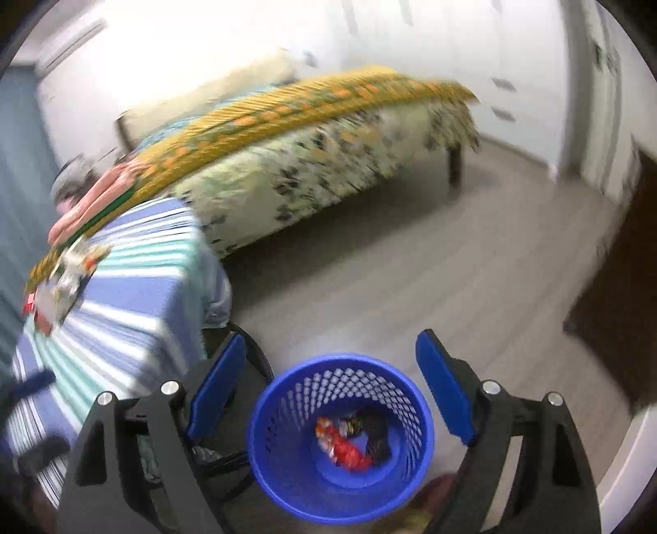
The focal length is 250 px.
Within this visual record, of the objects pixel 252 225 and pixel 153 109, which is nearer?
pixel 252 225

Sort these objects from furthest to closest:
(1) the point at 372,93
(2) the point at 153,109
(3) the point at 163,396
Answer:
(2) the point at 153,109, (1) the point at 372,93, (3) the point at 163,396

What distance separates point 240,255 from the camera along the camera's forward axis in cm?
98.8

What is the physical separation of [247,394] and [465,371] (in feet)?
2.09

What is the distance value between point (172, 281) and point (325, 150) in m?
0.58

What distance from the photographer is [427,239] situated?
0.87 meters

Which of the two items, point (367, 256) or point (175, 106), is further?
point (175, 106)

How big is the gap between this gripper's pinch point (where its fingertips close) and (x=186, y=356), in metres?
0.21

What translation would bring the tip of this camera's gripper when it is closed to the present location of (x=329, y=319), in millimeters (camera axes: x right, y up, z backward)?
(4, -101, -600)

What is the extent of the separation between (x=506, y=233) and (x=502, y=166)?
693 mm

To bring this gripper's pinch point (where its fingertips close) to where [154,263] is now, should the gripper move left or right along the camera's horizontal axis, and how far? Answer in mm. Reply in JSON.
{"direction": "left", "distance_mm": 225}

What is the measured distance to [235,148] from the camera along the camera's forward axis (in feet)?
1.93

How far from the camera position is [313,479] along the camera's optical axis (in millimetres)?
376

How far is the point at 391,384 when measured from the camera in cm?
36.0

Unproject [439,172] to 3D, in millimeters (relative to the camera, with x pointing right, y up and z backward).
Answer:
(598, 531, -1176)

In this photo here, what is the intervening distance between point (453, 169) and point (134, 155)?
2436 mm

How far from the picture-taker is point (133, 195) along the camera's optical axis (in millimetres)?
511

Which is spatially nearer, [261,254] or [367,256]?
[367,256]

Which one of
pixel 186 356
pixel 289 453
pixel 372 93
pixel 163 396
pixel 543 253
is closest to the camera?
pixel 163 396

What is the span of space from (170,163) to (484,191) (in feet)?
4.21

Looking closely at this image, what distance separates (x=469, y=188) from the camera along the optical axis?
1.05 m

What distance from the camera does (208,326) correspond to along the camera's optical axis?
52.6 cm

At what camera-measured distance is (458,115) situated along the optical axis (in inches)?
30.58

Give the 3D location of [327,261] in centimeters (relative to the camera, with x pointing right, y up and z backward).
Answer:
(-0.1, 3.9, -88.9)

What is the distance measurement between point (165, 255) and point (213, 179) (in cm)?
39.0

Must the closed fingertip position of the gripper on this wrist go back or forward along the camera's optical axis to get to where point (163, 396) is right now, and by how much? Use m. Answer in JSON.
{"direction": "back", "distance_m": 0.064}

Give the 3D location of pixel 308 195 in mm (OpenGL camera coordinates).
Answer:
(-57, 230, -727)
